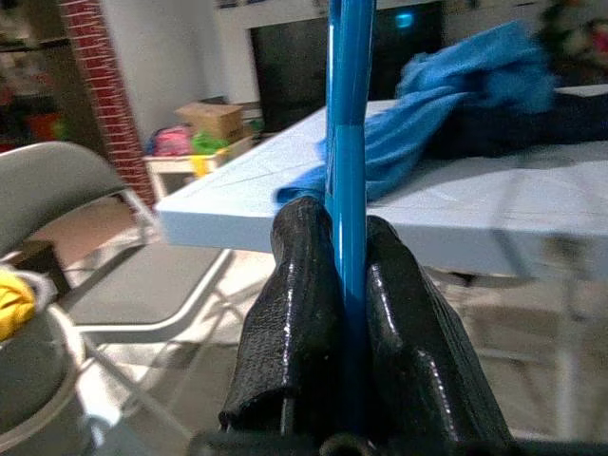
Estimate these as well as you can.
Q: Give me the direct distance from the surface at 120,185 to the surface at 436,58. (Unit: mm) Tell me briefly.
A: As the crow flies, the surface at 120,185 to the surface at 436,58 is 939 mm.
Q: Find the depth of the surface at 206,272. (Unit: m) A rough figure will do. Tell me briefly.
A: Relative to the camera, the surface at 206,272 sits at a depth of 0.94 m.
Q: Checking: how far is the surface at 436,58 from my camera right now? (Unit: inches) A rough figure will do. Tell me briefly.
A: The camera sees the surface at 436,58 at a depth of 19 in.
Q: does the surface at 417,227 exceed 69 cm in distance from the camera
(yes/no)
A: No
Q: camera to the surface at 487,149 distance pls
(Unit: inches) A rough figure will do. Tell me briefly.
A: The surface at 487,149 is at a depth of 18 in.
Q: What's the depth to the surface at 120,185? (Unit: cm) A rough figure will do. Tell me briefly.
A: The surface at 120,185 lies at roughly 111 cm from the camera.
